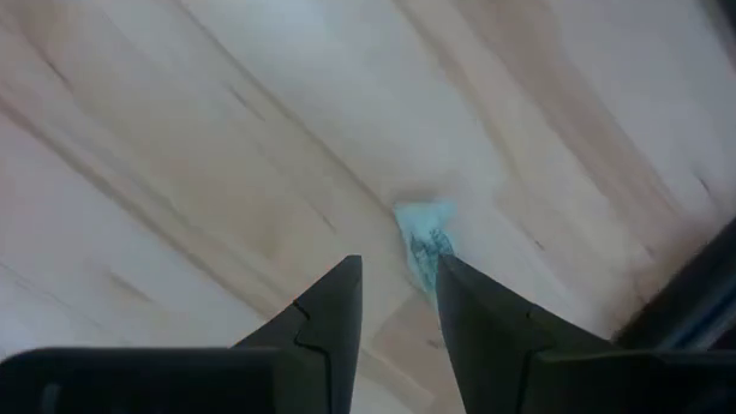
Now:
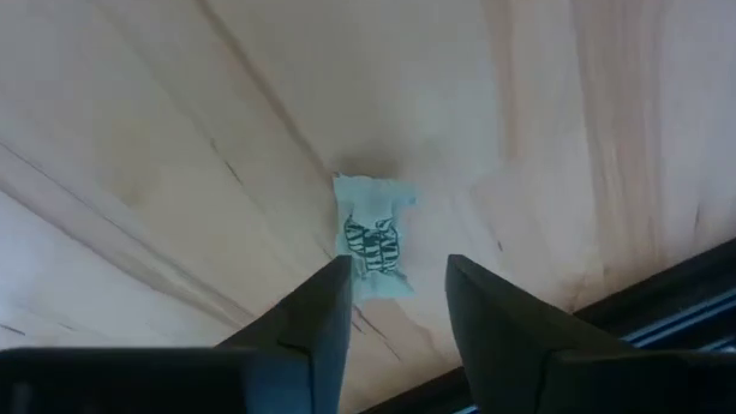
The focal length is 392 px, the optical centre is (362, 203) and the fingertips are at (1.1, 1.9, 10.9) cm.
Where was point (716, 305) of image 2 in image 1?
out of view
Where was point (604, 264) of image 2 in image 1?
[645, 246]
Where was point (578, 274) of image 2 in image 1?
[622, 258]
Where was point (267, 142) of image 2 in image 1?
[343, 191]
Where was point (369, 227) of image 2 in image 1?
[427, 241]
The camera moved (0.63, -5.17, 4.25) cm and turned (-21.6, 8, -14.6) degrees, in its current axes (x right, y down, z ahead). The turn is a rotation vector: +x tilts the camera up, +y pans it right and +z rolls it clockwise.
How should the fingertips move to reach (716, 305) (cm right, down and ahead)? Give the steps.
Same point in image 1: out of view, so can't triangulate
Estimated depth ≈ 18.1 cm
Right of the camera ≈ 16.5 cm
Down from the camera ≈ 4.7 cm
Offset = (right, down, depth) − fingertips = (16.5, 4.7, 18.1) − (1.1, 1.9, 10.9) = (15.4, 2.8, 7.2) cm
Between the fingers? no
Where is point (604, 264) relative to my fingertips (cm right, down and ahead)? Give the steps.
Same point in image 1: (645, 246)
Lens distortion: small
Without the rotation = (645, 246) rotated by (21.6, -8, 14.6) degrees = (569, 159)
Disparity in y = 159 − 264 = -105 px
Pixels from centre = 159 − 203 = -44 px
Depth = (focal length × move down − pixels from centre × move ahead) ÷ disparity = (392 × (-5.17) − (-44) × 4.25) ÷ (-105) = (-2026.64 − (-187)) ÷ (-105) = -1839.64 ÷ (-105) = 17.5 cm
Right of the camera = (x − centre x) × depth ÷ focal length = (604 − 362) × 17.5 ÷ 392 = 10.8 cm
Down from the camera = (y − centre y) × depth ÷ focal length = (264 − 203) × 17.5 ÷ 392 = 2.7 cm
Offset = (right, down, depth) − fingertips = (10.8, 2.7, 17.5) − (1.1, 1.9, 10.9) = (9.7, 0.8, 6.6) cm
Between the fingers? no
